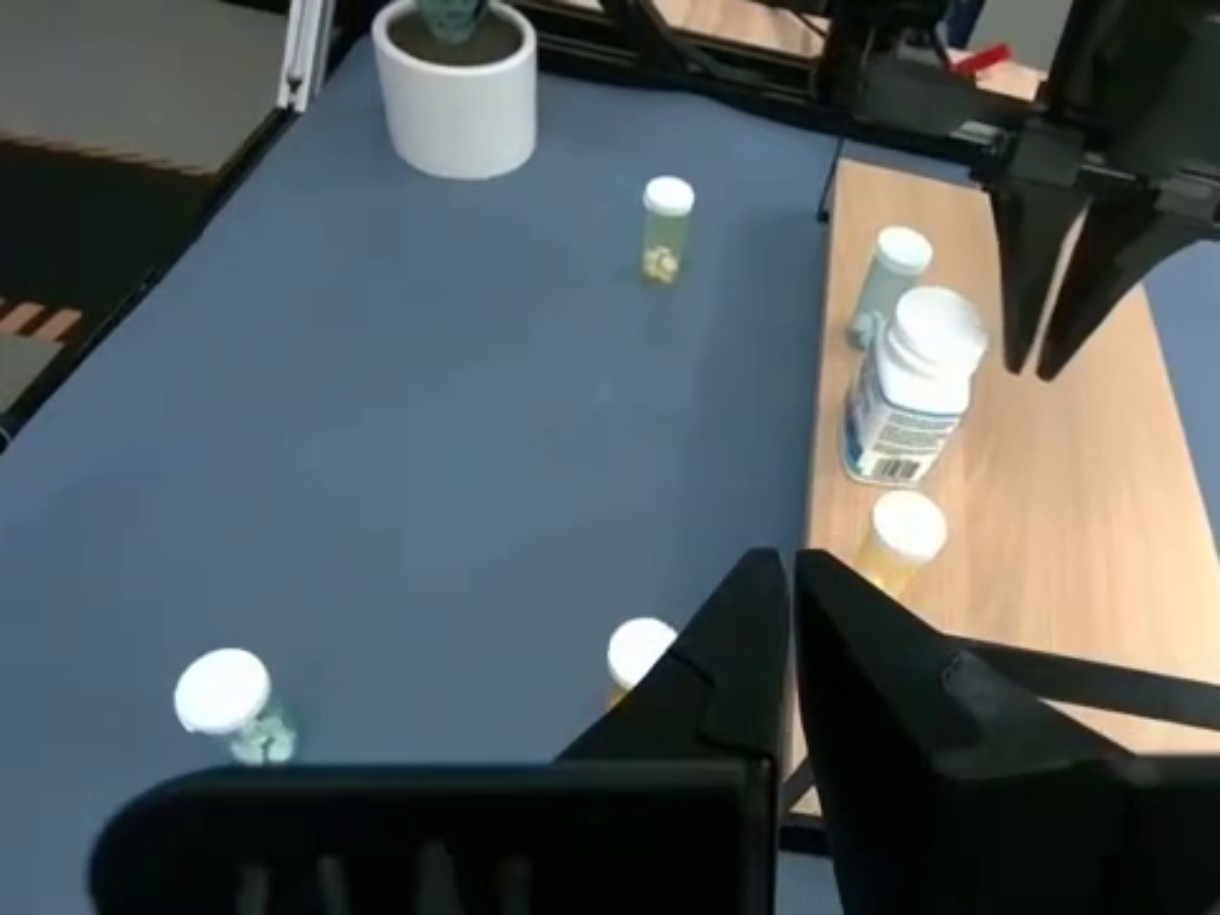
Rotating the picture 90 degrees counterclockwise, which would sit farther left, the bottle at column 921, row 359 or the white cap at column 219, row 695?

The bottle

To push the white cap at column 219, row 695 away from the bottle at column 921, row 359, should I put my hand on the left or right side of the white cap at column 219, row 695, as seen from the camera?

Right

Excluding the object nearer the right edge of the view, which one remains, the bottle at column 921, row 359 or the white cap at column 219, row 695?

The white cap

